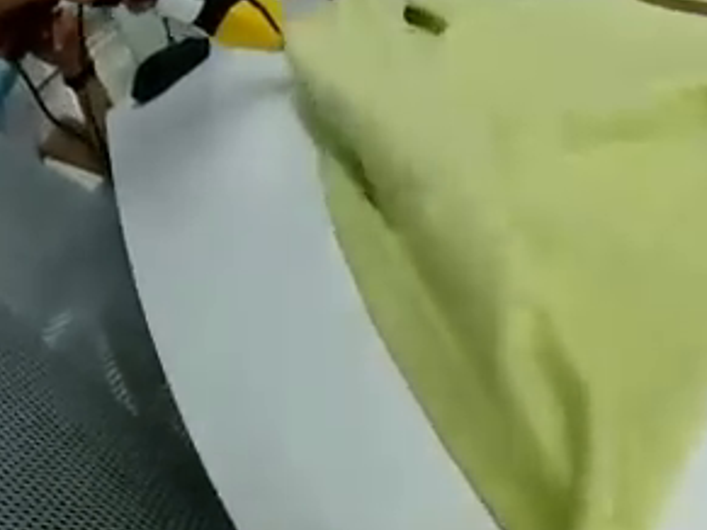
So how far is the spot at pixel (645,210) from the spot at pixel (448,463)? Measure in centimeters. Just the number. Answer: 11.3
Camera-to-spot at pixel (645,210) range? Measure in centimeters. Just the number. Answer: 16.2
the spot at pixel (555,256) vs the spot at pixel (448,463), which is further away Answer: spot at pixel (555,256)
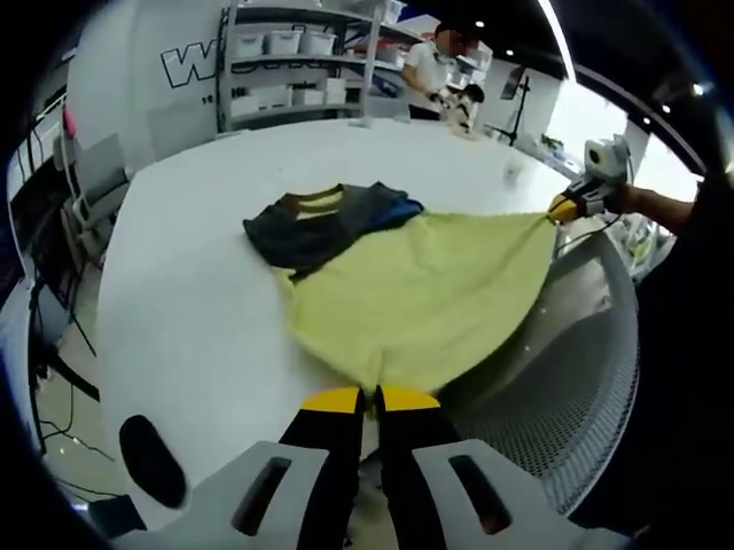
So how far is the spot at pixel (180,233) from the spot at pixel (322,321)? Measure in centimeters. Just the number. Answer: 34.8
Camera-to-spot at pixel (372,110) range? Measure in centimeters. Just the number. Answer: 130.2
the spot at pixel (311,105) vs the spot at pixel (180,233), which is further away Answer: spot at pixel (311,105)
